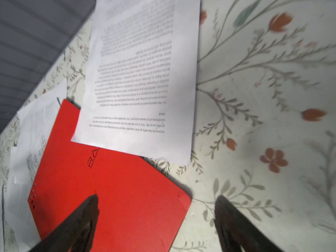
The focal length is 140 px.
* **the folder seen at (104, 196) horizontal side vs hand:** left
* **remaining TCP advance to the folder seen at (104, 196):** 7.6 centimeters
